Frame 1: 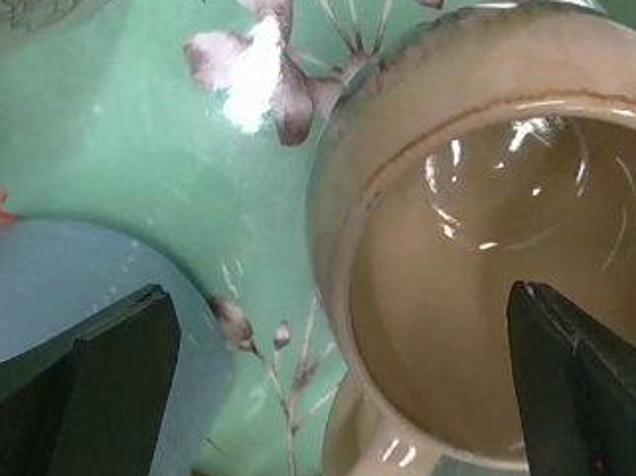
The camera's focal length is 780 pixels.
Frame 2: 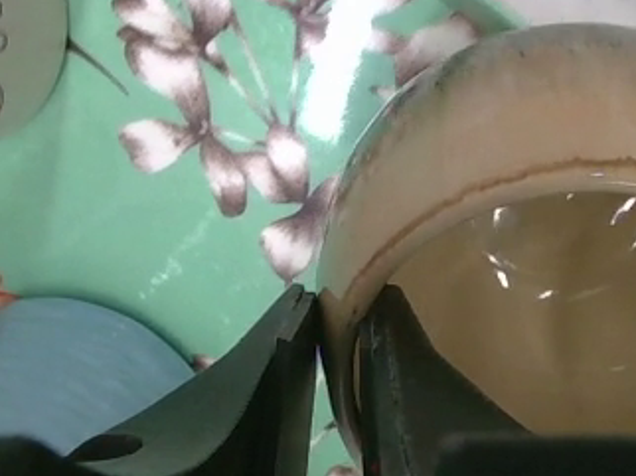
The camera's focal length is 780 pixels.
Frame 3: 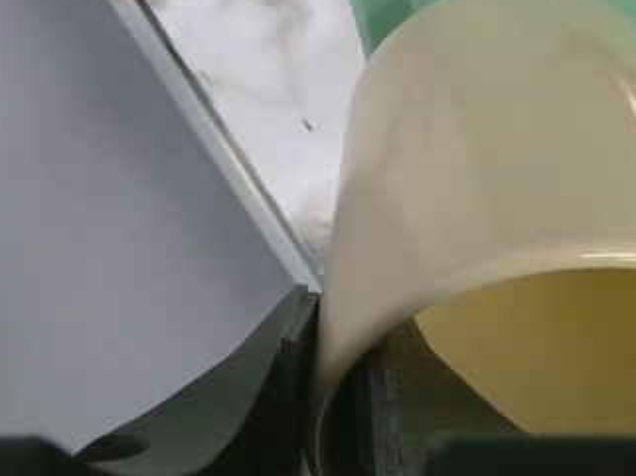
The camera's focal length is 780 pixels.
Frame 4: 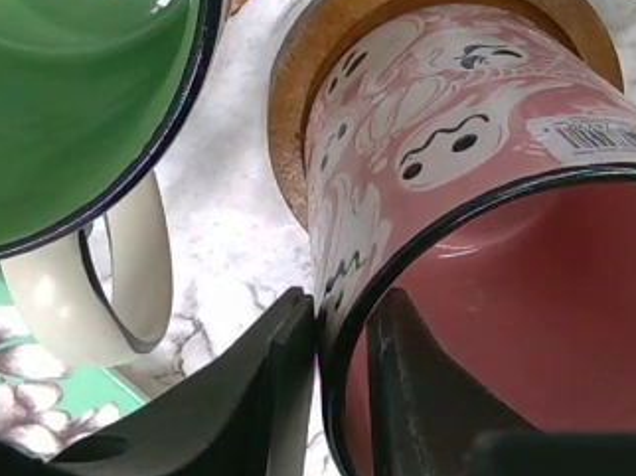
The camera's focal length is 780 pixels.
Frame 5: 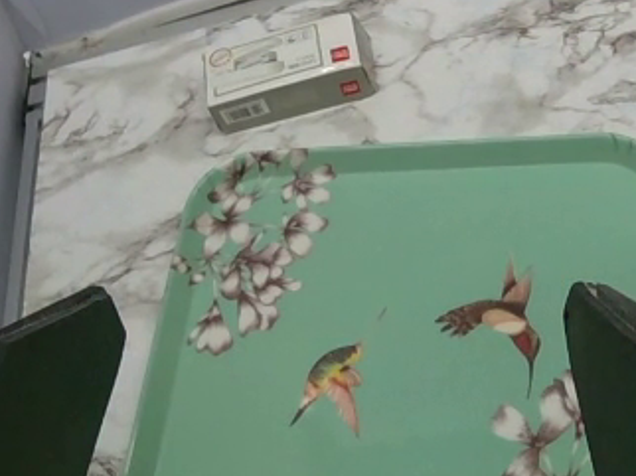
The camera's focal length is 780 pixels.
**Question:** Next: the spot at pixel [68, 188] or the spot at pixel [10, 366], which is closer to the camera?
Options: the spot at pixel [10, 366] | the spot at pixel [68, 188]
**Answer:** the spot at pixel [10, 366]

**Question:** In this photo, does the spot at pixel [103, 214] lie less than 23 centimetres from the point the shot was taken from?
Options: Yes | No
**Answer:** No

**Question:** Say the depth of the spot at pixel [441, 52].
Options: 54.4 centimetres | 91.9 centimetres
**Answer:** 54.4 centimetres

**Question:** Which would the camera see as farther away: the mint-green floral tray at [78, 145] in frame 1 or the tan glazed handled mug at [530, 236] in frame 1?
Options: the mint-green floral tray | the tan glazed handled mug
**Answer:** the mint-green floral tray

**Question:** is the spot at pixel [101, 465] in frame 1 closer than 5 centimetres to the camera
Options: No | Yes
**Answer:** No

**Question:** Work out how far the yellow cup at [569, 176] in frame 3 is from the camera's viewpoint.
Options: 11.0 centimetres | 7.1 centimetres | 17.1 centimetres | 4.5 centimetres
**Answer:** 11.0 centimetres

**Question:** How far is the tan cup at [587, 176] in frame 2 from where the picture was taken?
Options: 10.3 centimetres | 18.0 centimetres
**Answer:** 10.3 centimetres

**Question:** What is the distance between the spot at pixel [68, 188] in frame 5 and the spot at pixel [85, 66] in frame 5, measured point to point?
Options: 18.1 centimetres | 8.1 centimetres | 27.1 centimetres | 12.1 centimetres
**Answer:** 12.1 centimetres

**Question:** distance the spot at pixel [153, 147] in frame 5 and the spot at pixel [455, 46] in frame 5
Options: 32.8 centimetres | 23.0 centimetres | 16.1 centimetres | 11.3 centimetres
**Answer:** 23.0 centimetres

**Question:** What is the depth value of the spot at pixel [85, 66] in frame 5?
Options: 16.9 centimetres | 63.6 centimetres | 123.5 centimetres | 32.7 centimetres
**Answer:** 63.6 centimetres

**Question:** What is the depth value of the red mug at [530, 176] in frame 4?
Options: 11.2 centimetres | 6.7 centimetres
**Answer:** 11.2 centimetres

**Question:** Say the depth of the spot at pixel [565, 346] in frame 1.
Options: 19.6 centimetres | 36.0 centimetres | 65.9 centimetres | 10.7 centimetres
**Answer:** 10.7 centimetres

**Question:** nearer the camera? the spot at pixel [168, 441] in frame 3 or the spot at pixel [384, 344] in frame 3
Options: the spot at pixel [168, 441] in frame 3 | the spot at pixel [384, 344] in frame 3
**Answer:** the spot at pixel [168, 441] in frame 3

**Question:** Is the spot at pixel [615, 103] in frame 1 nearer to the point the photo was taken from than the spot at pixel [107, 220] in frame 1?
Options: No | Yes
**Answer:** Yes

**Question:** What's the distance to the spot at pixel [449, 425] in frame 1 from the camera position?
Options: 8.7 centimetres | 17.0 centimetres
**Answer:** 17.0 centimetres

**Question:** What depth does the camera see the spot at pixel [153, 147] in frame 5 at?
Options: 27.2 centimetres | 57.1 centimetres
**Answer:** 57.1 centimetres

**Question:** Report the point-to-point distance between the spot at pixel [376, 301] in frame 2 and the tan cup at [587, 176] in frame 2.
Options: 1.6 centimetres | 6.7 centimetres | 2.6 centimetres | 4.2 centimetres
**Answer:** 4.2 centimetres

